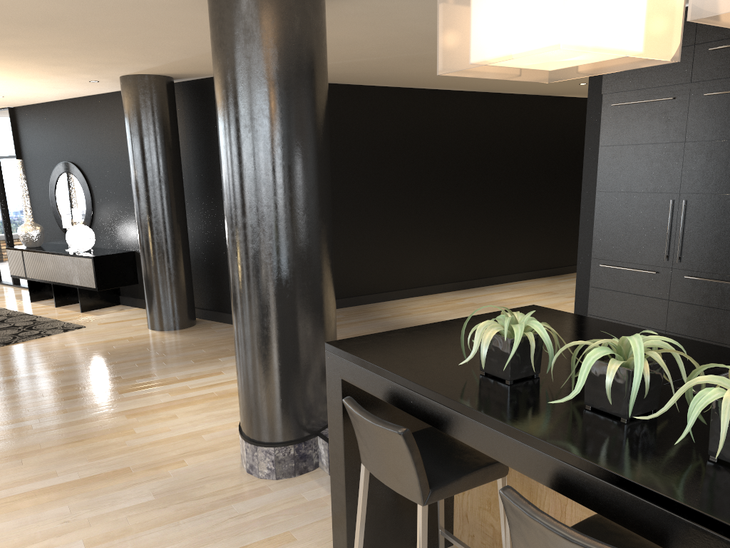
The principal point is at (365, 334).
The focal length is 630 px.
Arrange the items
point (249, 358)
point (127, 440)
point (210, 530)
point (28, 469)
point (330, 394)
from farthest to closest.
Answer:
1. point (127, 440)
2. point (28, 469)
3. point (249, 358)
4. point (210, 530)
5. point (330, 394)

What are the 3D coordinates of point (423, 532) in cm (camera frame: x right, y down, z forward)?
(19, 65, 205)

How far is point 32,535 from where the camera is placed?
3.15 m

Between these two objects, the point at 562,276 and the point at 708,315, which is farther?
the point at 562,276

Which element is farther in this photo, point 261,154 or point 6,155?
point 6,155

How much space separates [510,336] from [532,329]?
0.08 metres

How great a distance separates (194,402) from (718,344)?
3.84 m

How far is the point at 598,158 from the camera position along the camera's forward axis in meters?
4.93

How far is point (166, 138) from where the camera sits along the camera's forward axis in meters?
6.74

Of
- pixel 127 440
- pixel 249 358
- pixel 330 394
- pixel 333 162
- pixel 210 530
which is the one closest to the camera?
pixel 330 394

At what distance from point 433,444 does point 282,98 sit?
76.3 inches

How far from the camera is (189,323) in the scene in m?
7.32

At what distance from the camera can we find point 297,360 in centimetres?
355

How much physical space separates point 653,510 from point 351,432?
1.37 metres

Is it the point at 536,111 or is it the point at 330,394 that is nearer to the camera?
the point at 330,394

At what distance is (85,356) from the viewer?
20.5 feet

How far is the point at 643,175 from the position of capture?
15.1 feet

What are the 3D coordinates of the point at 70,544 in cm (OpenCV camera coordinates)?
(-144, 102, 307)

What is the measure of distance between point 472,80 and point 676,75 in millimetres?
3641

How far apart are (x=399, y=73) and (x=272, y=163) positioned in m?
4.22

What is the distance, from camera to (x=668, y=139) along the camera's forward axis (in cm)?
441

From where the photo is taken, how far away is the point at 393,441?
6.53ft

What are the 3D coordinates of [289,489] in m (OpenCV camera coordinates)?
(-0.43, 0.88, 3.55)
